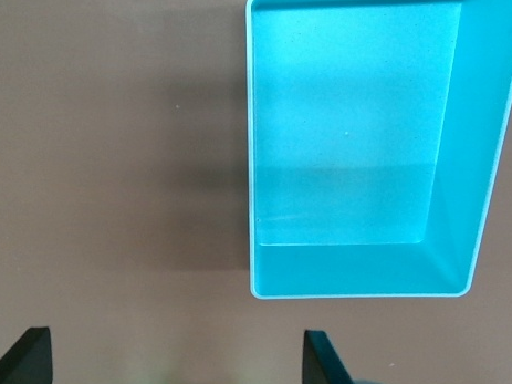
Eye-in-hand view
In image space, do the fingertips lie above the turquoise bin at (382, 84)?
No
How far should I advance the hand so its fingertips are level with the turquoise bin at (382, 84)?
0.338 metres
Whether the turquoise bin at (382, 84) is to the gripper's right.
Yes
